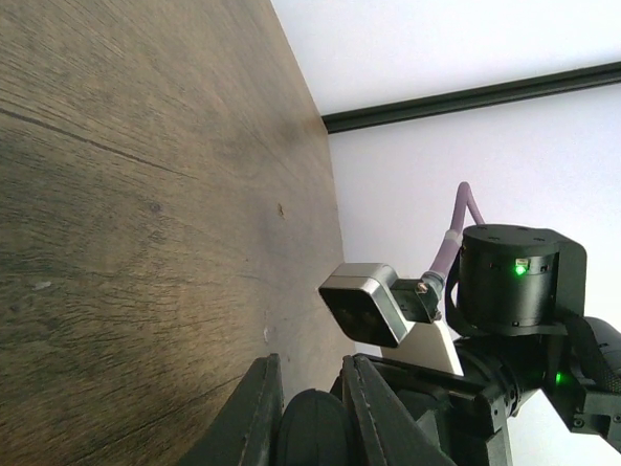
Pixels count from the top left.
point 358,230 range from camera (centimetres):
76.0
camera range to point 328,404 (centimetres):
7.0
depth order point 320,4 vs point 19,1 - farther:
point 320,4
